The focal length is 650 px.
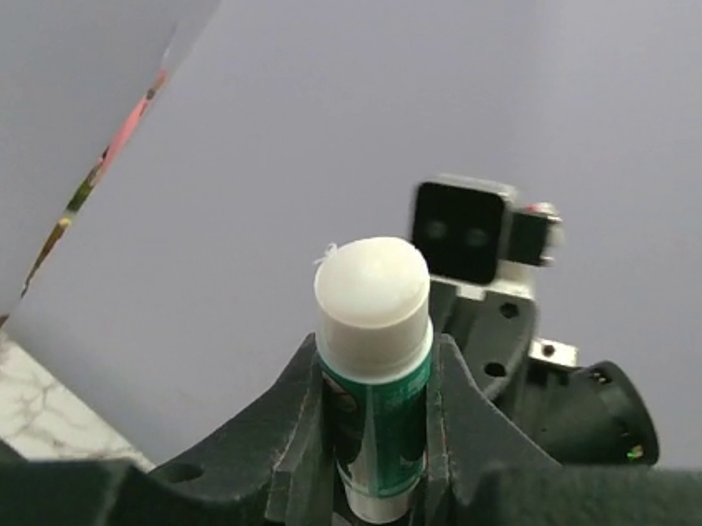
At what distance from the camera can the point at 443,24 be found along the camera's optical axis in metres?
0.735

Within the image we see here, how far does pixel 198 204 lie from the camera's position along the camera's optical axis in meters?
0.838

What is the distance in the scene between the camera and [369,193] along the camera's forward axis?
774 millimetres

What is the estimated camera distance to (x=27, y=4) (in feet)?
2.003

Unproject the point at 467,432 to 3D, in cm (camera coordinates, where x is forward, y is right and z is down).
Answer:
(8.8, 1.6, 2.3)

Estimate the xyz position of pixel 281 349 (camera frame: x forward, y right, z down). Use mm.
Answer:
(819, -85, 107)

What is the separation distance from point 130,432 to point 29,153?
359 millimetres

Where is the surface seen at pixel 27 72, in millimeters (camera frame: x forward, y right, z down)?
(666, -316, -187)

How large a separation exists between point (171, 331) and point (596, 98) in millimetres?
590

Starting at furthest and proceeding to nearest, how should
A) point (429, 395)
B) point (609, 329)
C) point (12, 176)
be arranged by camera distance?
point (12, 176), point (609, 329), point (429, 395)

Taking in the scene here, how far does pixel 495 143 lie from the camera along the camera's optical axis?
72.9cm

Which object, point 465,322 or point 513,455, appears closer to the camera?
point 513,455

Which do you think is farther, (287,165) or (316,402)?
(287,165)

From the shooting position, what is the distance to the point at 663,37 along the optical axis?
0.668 meters

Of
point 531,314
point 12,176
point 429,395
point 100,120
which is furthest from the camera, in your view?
point 100,120

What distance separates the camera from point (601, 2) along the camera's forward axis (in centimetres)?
68.3

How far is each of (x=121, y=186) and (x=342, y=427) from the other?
2.674 ft

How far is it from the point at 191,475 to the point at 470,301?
19.2 centimetres

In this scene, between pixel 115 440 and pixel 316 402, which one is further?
pixel 115 440

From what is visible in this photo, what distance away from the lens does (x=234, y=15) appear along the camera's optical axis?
809 millimetres

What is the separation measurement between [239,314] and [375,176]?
24.4 cm

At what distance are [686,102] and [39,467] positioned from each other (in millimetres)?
757

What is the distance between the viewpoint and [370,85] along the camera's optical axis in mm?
765
